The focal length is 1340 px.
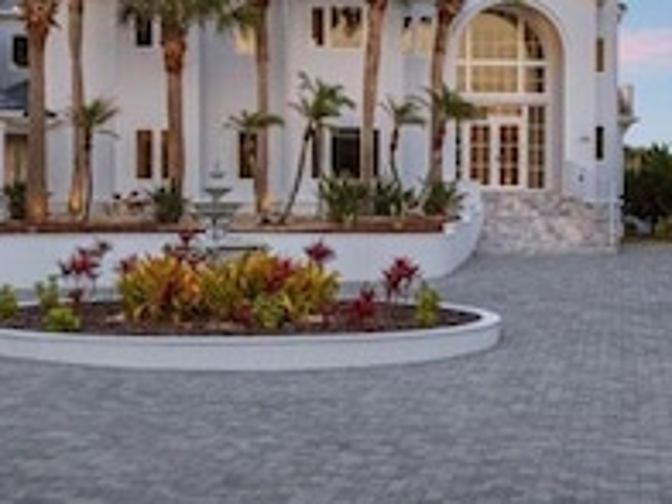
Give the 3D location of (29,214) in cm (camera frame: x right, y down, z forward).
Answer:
(-707, -88, 3058)

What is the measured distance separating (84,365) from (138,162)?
24.7 metres

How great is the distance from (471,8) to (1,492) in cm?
3437

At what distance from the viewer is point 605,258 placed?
114 ft

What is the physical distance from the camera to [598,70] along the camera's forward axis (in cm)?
4320

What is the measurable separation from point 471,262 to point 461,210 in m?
2.17

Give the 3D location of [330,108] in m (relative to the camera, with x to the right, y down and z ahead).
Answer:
(-0.16, -3.96, 36.48)

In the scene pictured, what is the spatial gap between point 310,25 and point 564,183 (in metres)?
9.82

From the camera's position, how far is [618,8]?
45.5 m

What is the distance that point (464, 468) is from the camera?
10.9 meters

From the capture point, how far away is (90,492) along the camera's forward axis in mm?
9950

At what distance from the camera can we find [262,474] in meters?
10.6

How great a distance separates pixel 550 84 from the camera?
43705 mm

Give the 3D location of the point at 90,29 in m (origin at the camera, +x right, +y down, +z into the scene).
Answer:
(-7.45, -6.77, 40.01)

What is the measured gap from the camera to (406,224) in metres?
30.7

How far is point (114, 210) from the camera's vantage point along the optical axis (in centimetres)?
3791

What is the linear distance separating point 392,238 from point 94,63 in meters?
14.7
